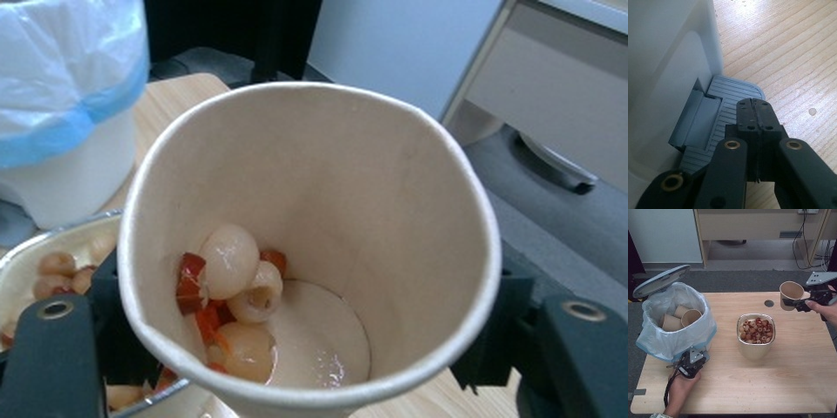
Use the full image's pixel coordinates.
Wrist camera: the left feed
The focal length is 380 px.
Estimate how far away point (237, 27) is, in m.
1.735
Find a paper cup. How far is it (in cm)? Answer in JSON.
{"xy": [311, 235], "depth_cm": 14.4}
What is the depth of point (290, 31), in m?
1.590
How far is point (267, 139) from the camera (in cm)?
10.8
